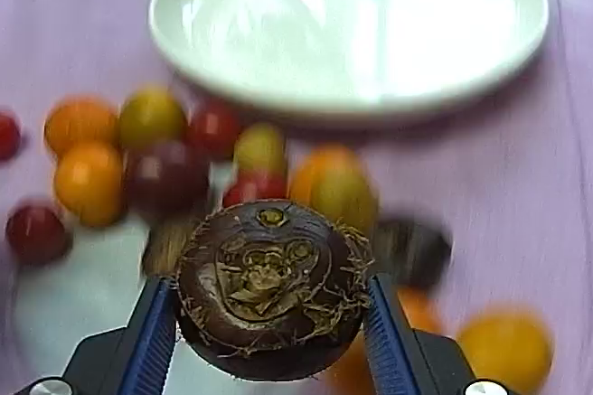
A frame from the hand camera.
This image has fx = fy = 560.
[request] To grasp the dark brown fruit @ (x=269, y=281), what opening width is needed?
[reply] 1.5 inches
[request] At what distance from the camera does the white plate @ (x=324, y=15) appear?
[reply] 14.4 inches
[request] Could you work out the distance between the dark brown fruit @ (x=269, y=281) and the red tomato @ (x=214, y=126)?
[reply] 6.6 inches
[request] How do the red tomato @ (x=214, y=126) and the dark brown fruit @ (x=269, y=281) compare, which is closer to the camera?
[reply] The dark brown fruit
